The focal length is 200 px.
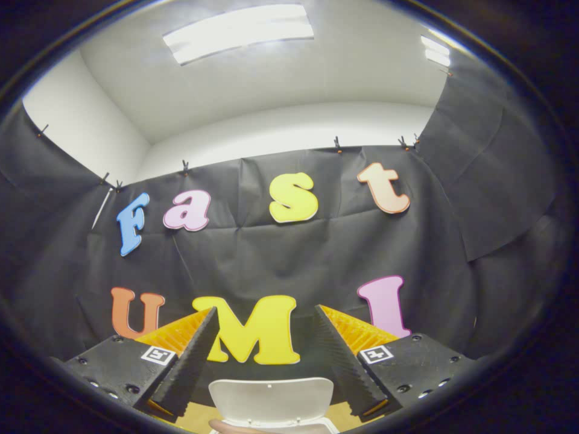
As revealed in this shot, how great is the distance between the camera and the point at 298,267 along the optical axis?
60.6cm

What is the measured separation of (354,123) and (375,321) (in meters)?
1.35

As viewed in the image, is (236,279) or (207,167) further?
(207,167)

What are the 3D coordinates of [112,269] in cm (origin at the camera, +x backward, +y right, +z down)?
(-56.2, -80.0, 26.7)

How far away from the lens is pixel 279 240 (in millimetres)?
657

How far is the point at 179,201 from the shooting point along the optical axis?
30.88 inches

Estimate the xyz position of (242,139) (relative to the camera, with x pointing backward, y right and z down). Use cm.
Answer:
(-125.9, -32.6, -64.0)

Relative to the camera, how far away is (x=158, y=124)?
4.872 ft

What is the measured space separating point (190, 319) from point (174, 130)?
2.23 meters

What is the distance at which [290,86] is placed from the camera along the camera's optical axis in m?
1.39

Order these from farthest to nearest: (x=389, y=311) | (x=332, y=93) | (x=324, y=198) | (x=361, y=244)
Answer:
(x=332, y=93) → (x=324, y=198) → (x=361, y=244) → (x=389, y=311)

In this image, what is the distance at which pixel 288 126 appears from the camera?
4.153 ft

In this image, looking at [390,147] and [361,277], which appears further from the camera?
[390,147]

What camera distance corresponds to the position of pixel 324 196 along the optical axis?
2.460ft

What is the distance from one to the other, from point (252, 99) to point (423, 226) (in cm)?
177.7

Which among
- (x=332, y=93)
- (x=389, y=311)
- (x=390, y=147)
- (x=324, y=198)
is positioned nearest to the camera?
(x=389, y=311)

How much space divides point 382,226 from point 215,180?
0.76 meters

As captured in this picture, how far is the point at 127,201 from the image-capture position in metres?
0.79

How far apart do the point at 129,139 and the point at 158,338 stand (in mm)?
2097

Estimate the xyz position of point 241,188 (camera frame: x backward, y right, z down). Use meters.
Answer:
(-0.801, -0.203, -0.138)

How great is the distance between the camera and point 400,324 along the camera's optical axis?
0.44 m

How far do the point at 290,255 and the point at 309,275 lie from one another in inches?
3.87

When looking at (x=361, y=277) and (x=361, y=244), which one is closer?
(x=361, y=277)
